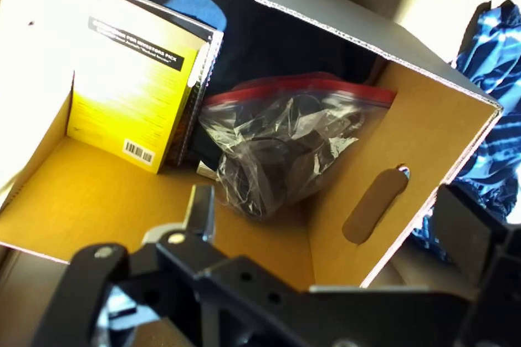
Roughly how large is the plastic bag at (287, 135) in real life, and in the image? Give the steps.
Physical span ≈ 25.1 cm
Edge pixels: (218, 165), (392, 91)
Span in the image = √((392 − 218)² + (165 − 91)²) = 189 px
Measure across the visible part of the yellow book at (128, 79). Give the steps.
Physical span ≈ 14.2 cm
Edge pixels: (78, 58), (184, 104)
Span in the image = √((184 − 78)² + (104 − 58)²) = 116 px
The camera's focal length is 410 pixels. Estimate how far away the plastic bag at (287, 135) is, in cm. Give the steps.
Depth = focal length × physical span ÷ span in the image = 410 × 25.1 ÷ 189 = 54.4 cm
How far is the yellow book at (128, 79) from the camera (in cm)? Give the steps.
Depth = focal length × physical span ÷ span in the image = 410 × 14.2 ÷ 116 = 50.2 cm
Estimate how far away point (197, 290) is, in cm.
9.7
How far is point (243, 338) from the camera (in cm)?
10.2
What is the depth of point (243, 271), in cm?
9.3
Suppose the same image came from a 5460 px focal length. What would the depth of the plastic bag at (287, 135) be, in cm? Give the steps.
Depth = focal length × physical span ÷ span in the image = 5460 × 25.1 ÷ 189 = 725.1 cm
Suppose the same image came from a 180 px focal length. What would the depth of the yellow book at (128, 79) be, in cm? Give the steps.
Depth = focal length × physical span ÷ span in the image = 180 × 14.2 ÷ 116 = 22.0 cm
